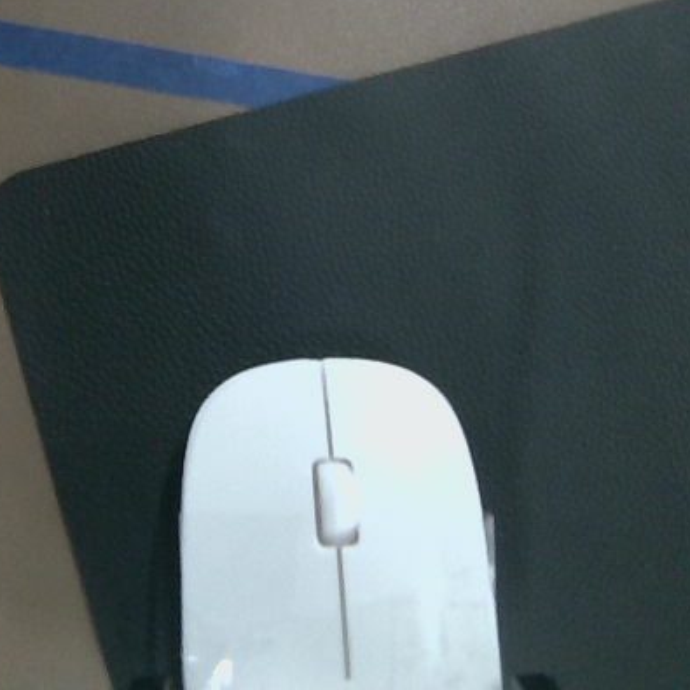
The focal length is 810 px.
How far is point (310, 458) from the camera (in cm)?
15.0
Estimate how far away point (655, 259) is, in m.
0.183
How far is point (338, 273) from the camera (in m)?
0.177
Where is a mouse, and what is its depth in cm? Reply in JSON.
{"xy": [338, 572], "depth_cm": 14.2}
